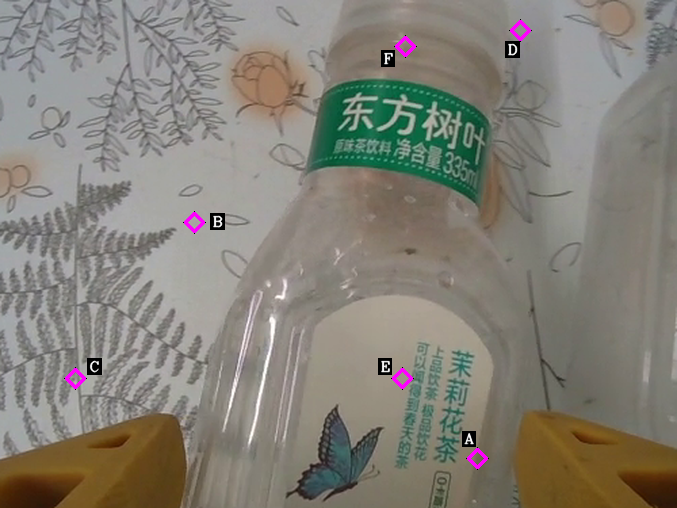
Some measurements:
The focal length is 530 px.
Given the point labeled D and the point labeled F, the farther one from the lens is the point labeled D.
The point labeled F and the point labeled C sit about 12.2 cm from each other.
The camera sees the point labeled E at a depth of 8.7 cm.
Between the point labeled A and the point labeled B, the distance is 10.1 cm.
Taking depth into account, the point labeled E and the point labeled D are 12.0 cm apart.
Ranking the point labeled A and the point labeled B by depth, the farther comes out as the point labeled B.
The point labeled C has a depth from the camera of 14.8 cm.
